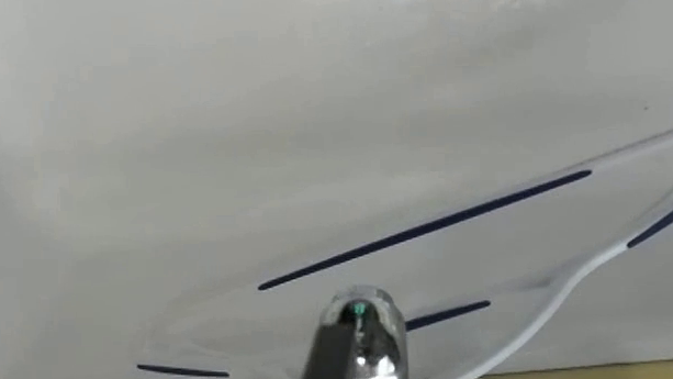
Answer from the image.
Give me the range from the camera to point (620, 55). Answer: 57.6 cm
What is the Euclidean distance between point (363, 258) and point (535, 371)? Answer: 17.5 cm
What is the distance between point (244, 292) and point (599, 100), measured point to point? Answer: 32.5 cm
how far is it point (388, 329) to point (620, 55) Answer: 39.5 cm
